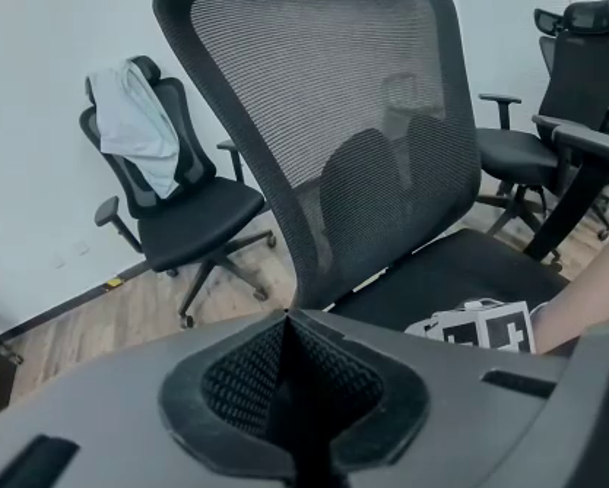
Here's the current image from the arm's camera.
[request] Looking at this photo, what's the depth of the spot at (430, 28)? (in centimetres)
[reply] Around 24.3 cm
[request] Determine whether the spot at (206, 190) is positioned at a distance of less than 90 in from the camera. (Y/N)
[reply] Y
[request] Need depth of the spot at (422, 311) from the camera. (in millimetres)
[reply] Around 390 mm
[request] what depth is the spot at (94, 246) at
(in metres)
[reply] Around 1.000 m
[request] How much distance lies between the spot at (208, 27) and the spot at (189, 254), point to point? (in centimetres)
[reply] Around 67.5 cm
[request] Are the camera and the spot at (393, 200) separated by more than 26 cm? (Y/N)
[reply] Y
